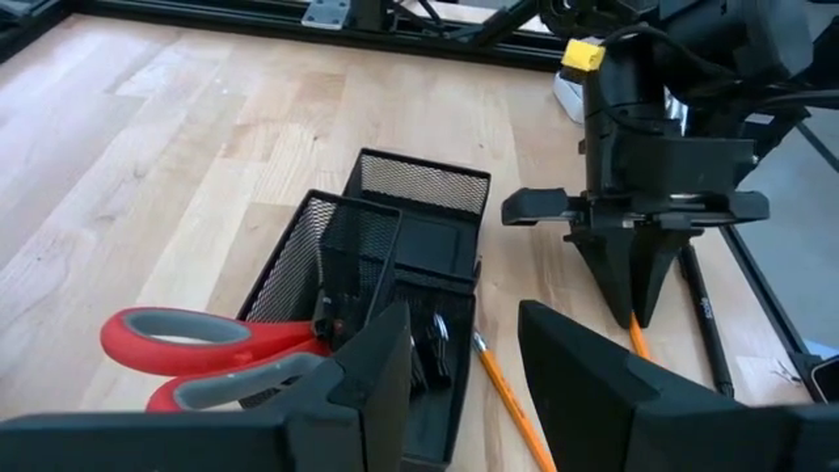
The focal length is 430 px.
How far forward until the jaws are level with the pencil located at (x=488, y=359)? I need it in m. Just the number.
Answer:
0.137
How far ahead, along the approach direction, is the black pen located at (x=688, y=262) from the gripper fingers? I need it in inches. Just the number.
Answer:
8.8
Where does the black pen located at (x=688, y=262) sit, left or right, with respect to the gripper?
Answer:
right
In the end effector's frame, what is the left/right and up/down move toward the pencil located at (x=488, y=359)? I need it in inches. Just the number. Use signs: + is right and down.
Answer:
1.3, 4.4
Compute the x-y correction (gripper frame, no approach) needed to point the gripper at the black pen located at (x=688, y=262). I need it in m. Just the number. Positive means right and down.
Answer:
0.208, 0.081
